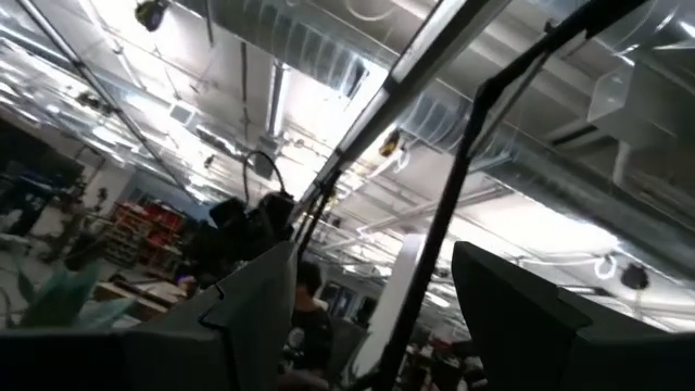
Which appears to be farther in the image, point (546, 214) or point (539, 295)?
point (546, 214)

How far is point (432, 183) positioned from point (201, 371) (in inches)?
167.11

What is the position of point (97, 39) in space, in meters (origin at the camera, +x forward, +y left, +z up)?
(3.937, 2.857, 1.802)

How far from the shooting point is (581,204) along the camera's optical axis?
269.9cm

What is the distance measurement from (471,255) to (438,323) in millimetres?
5204

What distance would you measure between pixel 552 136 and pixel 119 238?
218.46 inches

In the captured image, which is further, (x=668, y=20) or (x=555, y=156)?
(x=555, y=156)

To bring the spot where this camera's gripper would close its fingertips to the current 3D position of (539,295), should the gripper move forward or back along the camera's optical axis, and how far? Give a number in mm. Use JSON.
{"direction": "back", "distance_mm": 39}

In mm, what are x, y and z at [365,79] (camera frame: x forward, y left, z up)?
(2335, -105, 790)

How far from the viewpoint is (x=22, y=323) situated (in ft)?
1.410

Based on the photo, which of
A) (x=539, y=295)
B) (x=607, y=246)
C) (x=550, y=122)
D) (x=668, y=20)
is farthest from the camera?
(x=607, y=246)

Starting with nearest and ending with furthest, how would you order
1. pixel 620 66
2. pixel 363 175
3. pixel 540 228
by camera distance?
pixel 620 66 < pixel 540 228 < pixel 363 175

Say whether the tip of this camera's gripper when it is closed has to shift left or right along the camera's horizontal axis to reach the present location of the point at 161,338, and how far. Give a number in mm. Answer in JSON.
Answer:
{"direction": "left", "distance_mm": 32}

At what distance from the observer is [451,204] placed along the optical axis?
0.861 m

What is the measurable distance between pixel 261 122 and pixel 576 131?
11.305ft

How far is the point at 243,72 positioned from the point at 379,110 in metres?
2.268

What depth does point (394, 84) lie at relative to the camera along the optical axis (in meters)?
1.811

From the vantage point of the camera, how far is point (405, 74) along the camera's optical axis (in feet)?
5.523

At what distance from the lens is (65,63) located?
175.67 inches

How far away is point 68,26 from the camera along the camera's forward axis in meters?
3.912

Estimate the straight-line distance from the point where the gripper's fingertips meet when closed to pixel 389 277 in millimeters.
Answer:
5093

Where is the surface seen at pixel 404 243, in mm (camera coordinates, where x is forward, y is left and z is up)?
(5333, -829, -680)

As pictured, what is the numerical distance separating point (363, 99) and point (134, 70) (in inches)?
136.14

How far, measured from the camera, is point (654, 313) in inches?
148.12

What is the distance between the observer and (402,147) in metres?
3.764

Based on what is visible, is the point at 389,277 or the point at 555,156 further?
the point at 389,277

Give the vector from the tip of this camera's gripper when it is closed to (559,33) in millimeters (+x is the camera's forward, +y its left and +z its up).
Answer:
(627, -434, 370)
